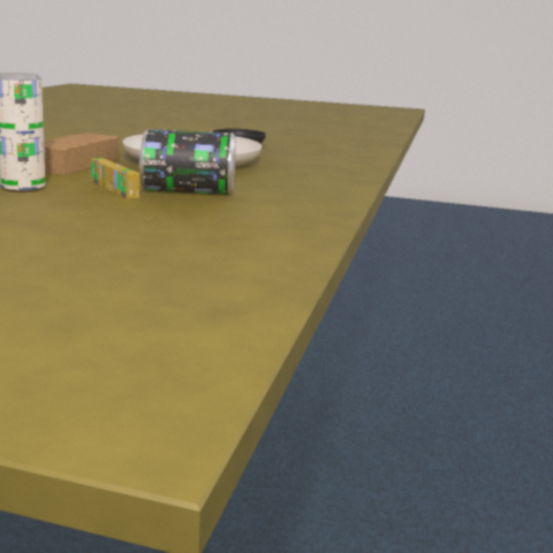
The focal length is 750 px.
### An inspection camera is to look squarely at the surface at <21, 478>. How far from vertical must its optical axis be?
90 deg

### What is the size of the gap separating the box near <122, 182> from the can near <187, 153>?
0.7 centimetres

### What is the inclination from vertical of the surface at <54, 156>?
0 deg

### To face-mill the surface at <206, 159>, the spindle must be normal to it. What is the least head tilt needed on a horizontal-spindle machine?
17 deg

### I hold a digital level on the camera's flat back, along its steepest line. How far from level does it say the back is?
71 deg

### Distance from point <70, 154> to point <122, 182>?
15.0 centimetres

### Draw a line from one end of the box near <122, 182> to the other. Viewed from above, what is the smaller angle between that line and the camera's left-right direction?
53 deg

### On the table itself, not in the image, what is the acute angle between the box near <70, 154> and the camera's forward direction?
19 deg

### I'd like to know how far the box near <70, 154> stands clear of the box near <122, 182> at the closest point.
5.3 centimetres

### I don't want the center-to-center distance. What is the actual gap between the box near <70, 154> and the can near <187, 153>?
11.6 centimetres

